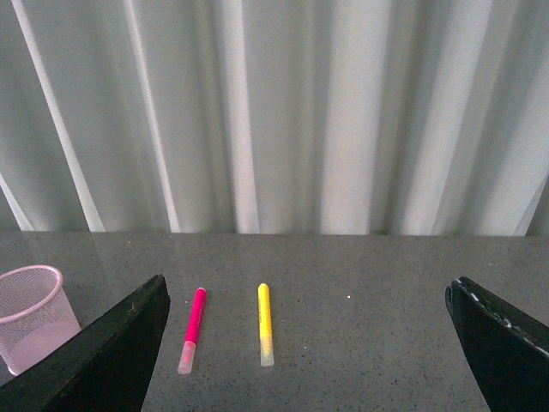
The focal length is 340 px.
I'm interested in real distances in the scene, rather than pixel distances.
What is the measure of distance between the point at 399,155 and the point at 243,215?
30.6cm

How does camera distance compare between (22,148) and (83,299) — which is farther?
(22,148)

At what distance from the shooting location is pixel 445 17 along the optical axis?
0.478 meters

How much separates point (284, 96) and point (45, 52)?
0.355 m

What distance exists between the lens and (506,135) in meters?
0.573

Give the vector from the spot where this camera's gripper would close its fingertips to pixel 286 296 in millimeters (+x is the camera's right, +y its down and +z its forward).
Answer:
(10, 105, 404)

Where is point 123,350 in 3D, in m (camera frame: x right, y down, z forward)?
(-0.034, 0.031, 0.076)

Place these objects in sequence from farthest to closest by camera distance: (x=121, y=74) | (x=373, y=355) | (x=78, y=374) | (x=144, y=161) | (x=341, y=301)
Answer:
1. (x=144, y=161)
2. (x=121, y=74)
3. (x=341, y=301)
4. (x=373, y=355)
5. (x=78, y=374)

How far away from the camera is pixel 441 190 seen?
58.7cm

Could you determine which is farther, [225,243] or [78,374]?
[225,243]

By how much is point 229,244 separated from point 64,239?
1.049 feet

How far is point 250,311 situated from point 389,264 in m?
0.248

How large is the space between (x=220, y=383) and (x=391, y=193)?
1.481ft

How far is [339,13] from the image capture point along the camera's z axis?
1.552ft

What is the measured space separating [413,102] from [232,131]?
30.1 cm

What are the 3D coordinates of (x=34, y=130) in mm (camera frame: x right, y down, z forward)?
(-426, -141, 600)

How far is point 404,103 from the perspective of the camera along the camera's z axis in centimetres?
56.4

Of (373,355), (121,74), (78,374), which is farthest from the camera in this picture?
(121,74)

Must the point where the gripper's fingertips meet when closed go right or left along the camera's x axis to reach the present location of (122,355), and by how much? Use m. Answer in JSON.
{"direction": "left", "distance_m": 0.042}

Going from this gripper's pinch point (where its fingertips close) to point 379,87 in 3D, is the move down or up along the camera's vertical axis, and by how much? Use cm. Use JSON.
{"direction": "up", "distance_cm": 20.5}

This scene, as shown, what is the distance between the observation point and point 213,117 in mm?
587

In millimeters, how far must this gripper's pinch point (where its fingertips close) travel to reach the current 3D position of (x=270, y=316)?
389

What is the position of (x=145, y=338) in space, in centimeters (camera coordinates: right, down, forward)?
(-3.3, 3.2, 8.5)

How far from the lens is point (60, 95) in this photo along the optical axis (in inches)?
20.58

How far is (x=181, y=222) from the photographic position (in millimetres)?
661

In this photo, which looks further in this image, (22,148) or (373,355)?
(22,148)

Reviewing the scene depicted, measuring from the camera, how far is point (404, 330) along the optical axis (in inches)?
17.49
